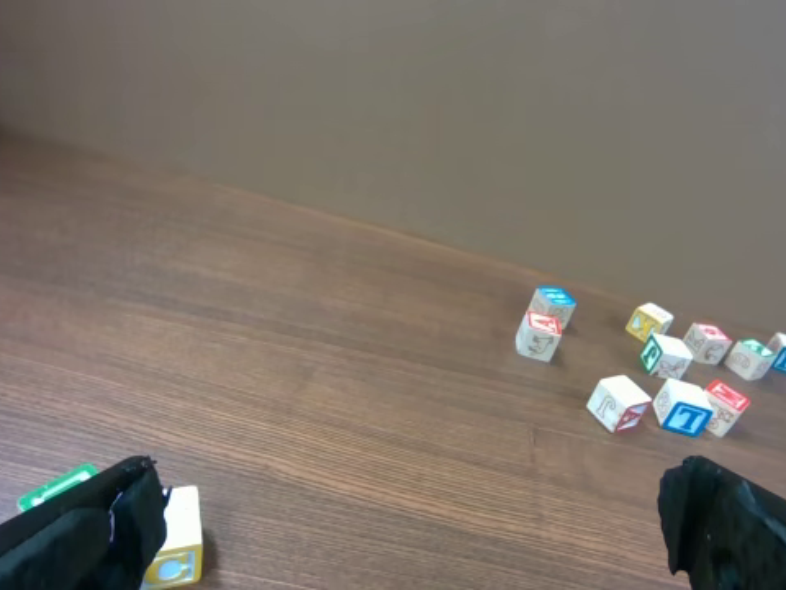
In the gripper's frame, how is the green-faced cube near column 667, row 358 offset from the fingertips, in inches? In the end effector's own frame, reaching the green-faced cube near column 667, row 358 takes a move of 8.7 inches to the right, 7.3 inches down and 13.1 inches forward.
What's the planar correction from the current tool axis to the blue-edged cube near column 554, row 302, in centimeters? Aligning the claw with the blue-edged cube near column 554, row 302 in gripper coordinates takes 12.3 centimeters to the right and 15.1 centimeters down.
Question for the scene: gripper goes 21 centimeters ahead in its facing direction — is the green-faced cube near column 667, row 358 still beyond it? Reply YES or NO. YES
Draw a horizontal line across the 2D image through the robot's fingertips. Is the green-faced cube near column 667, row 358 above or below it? In the 2D image, the green-faced cube near column 667, row 358 is above the robot's fingertips.
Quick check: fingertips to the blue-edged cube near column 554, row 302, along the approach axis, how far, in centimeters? 37.3 centimeters along the approach axis.
